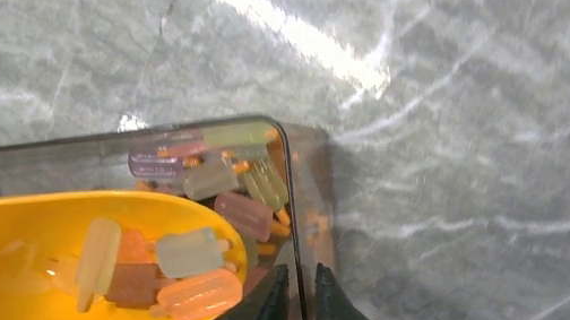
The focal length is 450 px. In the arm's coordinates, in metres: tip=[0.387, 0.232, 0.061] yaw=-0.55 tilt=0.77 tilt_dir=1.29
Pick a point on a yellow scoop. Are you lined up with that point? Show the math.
Yellow scoop: pixel (5, 303)
Spot straight below the gripper: (324, 255)
Gap right in the picture ~ -0.113 m
Gap up in the picture ~ -0.014 m
Picture right, in the arm's axes = (cos(yaw), sin(yaw)) = (cos(-0.55), sin(-0.55)) = (0.853, -0.523)
Picture up, in the arm's axes = (-sin(yaw), cos(yaw)) = (0.523, 0.853)
Move = gap right * picture right + gap up * picture up = -0.113 * (0.853, -0.523) + (-0.014) * (0.523, 0.853) = (-0.104, 0.047) m
New position = tip + move = (0.387, 0.232) + (-0.104, 0.047) = (0.283, 0.279) m
Distance to move = sqrt((-0.104)**2 + 0.047**2) = 0.114 m
Lined up (within 0.02 m)? 0.114 >= 0.02, so no
